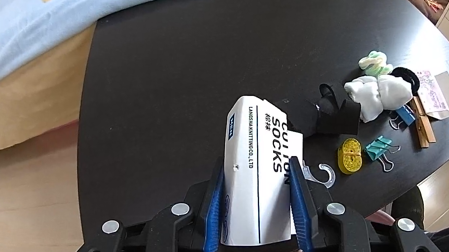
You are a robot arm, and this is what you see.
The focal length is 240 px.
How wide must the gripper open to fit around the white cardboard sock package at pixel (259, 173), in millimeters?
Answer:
~30 mm.
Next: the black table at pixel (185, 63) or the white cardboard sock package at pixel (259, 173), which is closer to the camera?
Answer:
The white cardboard sock package.
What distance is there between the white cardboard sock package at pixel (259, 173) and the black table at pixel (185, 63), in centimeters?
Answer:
~19.6 cm.
